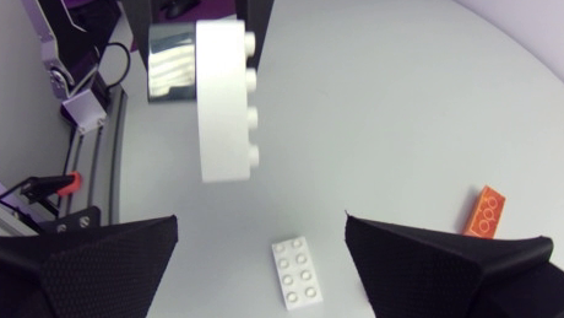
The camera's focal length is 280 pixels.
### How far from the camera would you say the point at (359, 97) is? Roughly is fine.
378 mm.

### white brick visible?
Yes.

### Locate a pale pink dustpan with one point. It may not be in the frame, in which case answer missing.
missing

